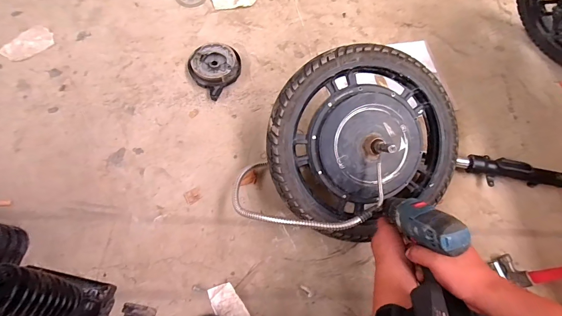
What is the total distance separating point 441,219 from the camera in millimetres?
381

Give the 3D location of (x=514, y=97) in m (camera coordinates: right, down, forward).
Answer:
(0.646, -0.169, 0.797)

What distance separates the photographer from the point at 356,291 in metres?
0.615

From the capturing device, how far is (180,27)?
2.800ft

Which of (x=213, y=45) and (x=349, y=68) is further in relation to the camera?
(x=213, y=45)

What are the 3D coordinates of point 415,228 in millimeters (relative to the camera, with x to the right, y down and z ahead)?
(189, 98, 419)

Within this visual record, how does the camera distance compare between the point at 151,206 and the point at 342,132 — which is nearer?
the point at 342,132

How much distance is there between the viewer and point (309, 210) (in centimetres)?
57.9

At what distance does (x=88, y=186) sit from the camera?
2.240 feet

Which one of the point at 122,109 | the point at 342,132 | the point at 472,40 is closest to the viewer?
the point at 342,132

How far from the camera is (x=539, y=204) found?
27.57 inches

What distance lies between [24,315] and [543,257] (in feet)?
2.888

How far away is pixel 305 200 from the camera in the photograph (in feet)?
1.902

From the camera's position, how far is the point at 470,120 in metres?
0.748

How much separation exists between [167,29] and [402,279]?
0.835 m

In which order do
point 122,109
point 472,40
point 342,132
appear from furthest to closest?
point 472,40, point 122,109, point 342,132

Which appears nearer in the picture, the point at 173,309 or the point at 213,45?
the point at 173,309

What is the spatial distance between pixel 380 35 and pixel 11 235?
0.972 m

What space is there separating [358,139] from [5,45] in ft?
3.028

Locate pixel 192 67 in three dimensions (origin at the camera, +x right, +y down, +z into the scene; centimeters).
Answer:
(-21.4, -22.2, 74.8)

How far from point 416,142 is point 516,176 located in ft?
1.036

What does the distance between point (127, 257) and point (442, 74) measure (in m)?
0.900

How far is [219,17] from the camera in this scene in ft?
2.834
